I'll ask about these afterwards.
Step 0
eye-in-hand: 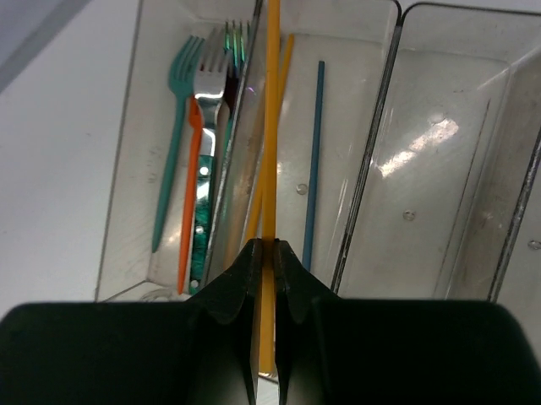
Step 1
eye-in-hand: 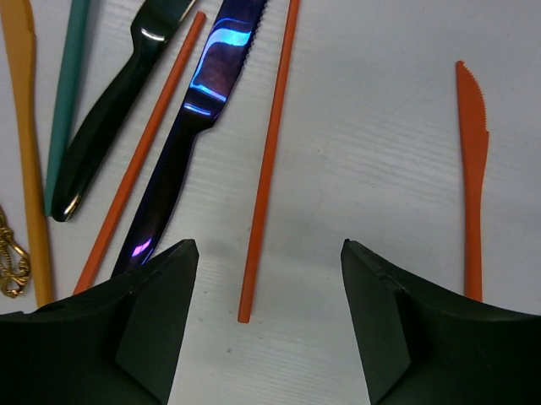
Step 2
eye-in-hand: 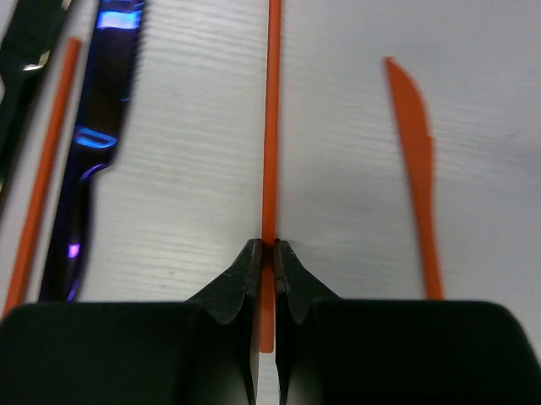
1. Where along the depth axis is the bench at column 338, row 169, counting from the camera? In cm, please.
about 14.4 centimeters
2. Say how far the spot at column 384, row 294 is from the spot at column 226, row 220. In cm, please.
about 8.2 centimeters
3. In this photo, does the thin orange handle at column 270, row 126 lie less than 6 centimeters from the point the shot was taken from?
no
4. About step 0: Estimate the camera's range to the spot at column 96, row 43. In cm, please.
about 28.7 centimeters
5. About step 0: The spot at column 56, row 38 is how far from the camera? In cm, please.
about 29.8 centimeters
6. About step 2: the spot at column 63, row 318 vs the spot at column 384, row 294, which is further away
the spot at column 384, row 294
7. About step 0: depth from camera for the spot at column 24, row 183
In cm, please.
about 31.8 centimeters
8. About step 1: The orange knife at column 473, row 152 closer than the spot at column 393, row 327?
no
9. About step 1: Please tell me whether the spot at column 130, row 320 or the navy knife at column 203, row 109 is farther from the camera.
the navy knife at column 203, row 109
